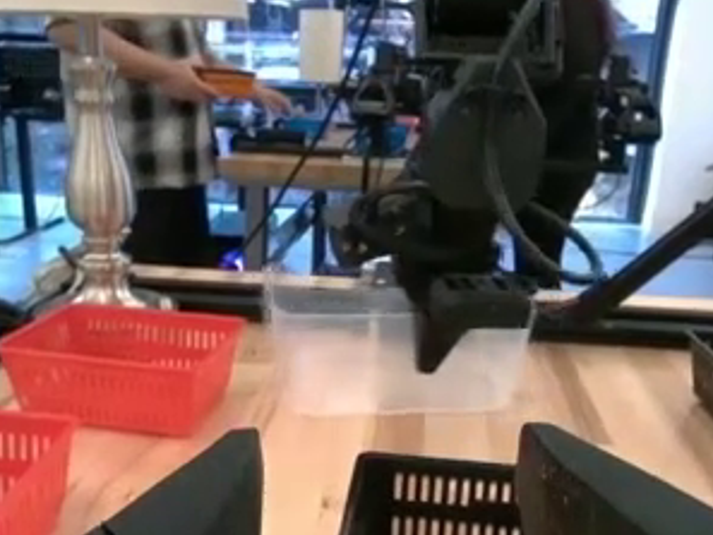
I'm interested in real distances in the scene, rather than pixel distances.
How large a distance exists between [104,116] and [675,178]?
4340 mm

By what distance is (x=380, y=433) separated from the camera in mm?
560

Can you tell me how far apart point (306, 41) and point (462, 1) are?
2.794 meters

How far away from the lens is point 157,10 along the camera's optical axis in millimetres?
562

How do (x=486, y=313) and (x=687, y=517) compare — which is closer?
(x=687, y=517)

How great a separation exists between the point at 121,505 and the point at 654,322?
565 millimetres

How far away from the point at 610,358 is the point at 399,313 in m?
0.272

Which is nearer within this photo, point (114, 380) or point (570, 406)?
point (114, 380)

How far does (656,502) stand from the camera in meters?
0.080

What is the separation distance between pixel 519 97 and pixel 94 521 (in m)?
0.329

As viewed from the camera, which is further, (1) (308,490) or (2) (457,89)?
(1) (308,490)

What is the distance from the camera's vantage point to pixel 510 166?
0.416 metres

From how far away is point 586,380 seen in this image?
682 millimetres

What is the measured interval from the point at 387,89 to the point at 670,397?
5.434ft

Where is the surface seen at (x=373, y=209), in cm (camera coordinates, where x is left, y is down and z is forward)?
(-1.0, -3.5, 49.0)

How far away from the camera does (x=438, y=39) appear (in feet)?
1.494

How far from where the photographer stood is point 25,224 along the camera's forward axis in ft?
15.304

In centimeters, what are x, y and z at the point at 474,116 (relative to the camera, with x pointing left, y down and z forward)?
(-5.9, -7.6, 40.6)

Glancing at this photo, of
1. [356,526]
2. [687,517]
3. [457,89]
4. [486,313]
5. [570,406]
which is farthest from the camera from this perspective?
[570,406]

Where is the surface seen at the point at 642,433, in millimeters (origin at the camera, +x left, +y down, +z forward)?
(-213, 124, 583)

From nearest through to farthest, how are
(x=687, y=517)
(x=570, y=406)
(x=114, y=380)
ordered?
1. (x=687, y=517)
2. (x=114, y=380)
3. (x=570, y=406)

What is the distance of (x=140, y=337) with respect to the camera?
0.626m

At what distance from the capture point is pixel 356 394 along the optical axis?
57.4cm
